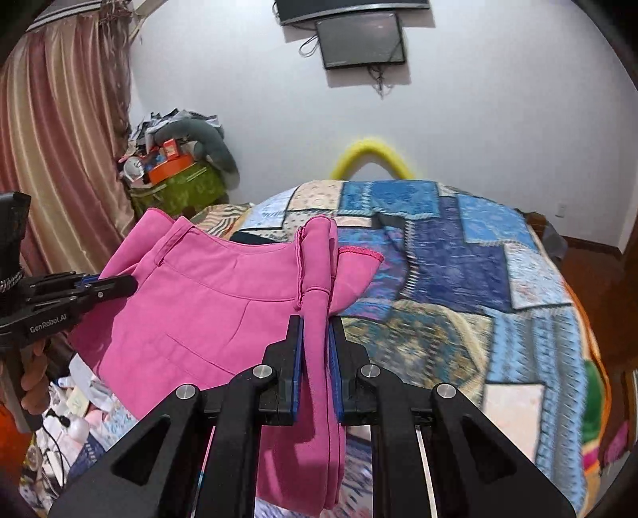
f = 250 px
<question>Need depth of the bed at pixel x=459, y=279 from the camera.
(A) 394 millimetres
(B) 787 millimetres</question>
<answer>A</answer>
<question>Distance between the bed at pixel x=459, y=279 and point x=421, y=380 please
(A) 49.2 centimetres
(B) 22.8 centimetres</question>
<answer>B</answer>
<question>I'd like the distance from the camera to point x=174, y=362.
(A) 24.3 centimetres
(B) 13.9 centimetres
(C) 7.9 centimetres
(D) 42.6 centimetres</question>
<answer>B</answer>
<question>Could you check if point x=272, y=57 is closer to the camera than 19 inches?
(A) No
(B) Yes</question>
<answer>A</answer>
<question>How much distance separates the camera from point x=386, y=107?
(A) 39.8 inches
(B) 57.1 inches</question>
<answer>A</answer>
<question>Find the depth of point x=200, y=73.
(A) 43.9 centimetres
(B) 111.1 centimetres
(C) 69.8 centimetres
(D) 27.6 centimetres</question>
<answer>B</answer>
